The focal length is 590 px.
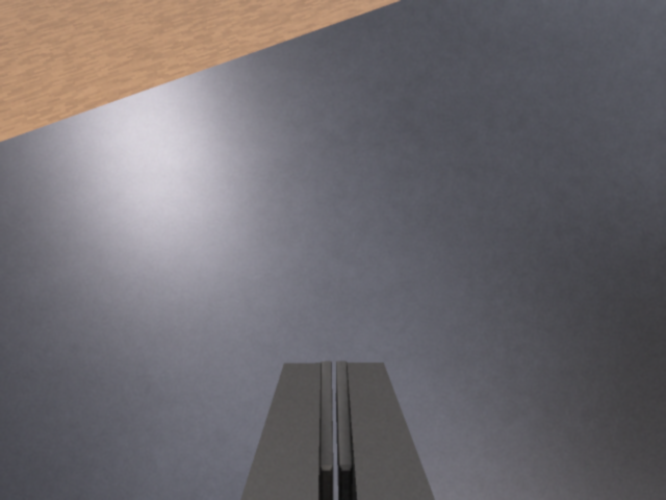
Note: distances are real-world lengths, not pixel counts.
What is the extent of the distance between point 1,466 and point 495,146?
22.5 cm

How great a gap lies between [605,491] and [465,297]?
0.07 meters

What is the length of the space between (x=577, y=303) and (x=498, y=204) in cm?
5.3

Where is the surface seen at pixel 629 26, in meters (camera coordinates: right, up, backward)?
(0.169, 0.128, -0.338)

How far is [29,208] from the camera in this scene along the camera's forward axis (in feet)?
0.79

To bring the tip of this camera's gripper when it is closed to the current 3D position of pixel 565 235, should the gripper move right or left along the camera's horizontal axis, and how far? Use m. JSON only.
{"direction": "right", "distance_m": 0.091}

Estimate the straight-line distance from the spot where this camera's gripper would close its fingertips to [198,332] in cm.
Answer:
10.4

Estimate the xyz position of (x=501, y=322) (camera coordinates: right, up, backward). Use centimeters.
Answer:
(5.9, -2.5, -20.6)

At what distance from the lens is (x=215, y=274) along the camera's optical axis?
0.22m

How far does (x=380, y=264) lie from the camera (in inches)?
8.79

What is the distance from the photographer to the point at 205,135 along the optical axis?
27.2cm

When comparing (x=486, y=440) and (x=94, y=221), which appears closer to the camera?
(x=486, y=440)

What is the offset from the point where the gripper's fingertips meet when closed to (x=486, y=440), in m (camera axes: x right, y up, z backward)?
(0.046, -0.033, -0.069)

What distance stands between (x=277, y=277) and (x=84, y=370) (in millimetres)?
72

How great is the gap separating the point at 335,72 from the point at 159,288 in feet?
0.51

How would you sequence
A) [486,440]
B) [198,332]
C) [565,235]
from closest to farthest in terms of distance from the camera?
[486,440]
[198,332]
[565,235]

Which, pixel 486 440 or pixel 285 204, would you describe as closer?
pixel 486 440

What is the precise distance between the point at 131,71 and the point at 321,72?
1459 mm

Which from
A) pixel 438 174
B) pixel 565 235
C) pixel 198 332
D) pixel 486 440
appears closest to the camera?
pixel 486 440

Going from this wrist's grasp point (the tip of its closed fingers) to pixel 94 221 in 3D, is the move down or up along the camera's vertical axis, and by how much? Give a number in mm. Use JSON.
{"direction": "up", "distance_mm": 36}

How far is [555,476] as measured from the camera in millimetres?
172

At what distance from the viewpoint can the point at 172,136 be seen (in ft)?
0.89

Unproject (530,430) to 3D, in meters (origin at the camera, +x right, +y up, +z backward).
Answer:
(0.060, -0.055, -0.181)

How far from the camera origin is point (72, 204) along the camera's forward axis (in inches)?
9.57

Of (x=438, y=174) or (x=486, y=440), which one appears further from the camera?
(x=438, y=174)

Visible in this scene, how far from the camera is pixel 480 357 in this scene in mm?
197

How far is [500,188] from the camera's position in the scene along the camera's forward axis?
0.823ft
